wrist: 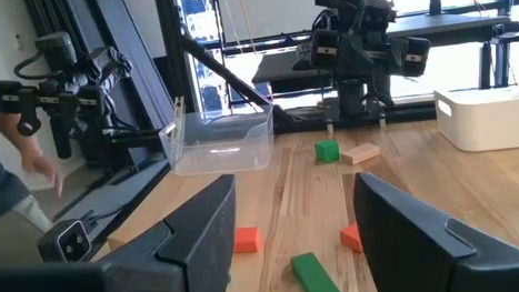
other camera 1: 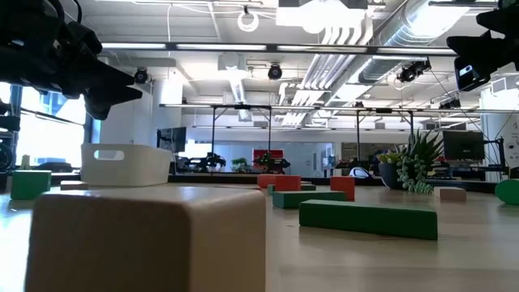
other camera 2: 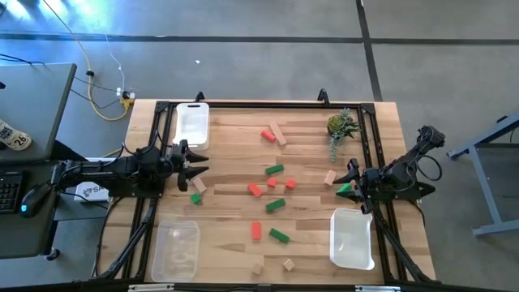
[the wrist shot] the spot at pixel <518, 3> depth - 3.32 m
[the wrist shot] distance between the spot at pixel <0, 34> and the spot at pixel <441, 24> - 2.57 m
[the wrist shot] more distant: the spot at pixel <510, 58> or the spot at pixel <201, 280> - the spot at pixel <510, 58>
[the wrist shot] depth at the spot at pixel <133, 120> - 2.90 m
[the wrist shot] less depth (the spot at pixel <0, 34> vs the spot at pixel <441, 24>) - the spot at pixel <441, 24>
